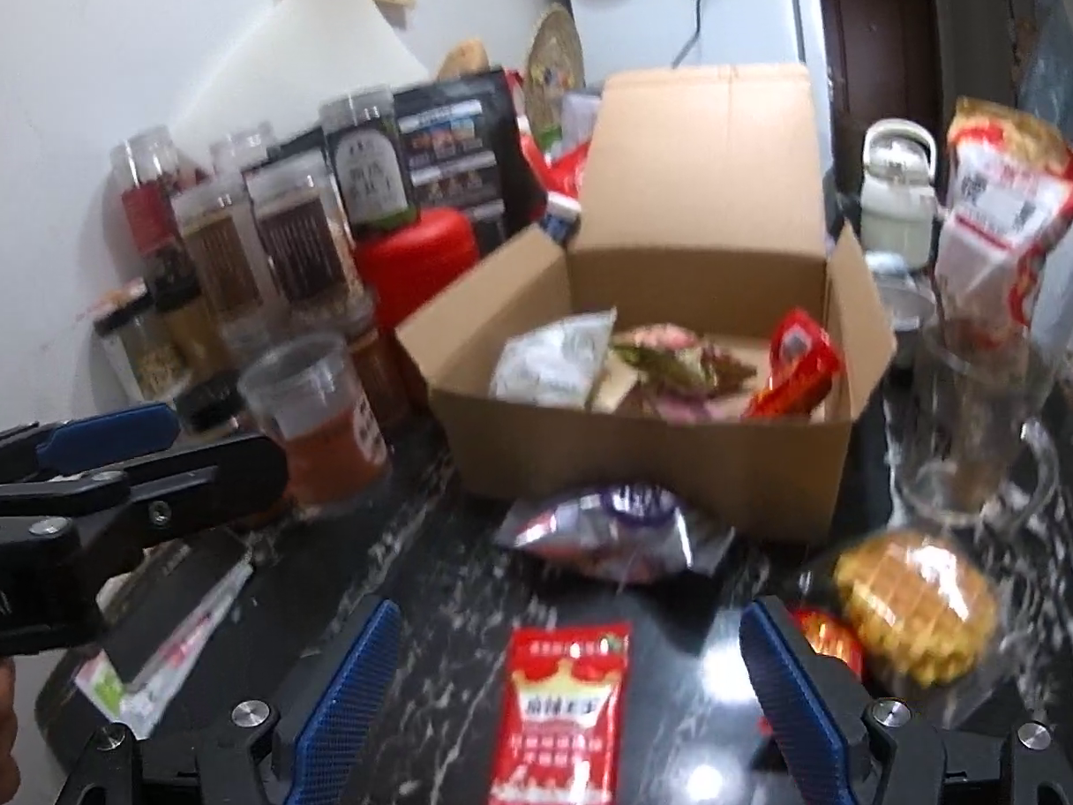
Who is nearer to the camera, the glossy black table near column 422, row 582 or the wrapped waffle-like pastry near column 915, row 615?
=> The closer one is the wrapped waffle-like pastry.
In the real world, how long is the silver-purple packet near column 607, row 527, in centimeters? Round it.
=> I'd put the silver-purple packet near column 607, row 527 at 12 cm.
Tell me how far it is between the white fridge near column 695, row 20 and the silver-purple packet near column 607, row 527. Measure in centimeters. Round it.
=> That's roughly 105 cm.
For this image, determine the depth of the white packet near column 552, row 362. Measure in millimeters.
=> Estimated at 323 mm.
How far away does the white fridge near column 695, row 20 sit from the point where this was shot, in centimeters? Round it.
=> 79 cm.
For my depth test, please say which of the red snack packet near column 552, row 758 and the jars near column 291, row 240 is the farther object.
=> The more distant is the jars.
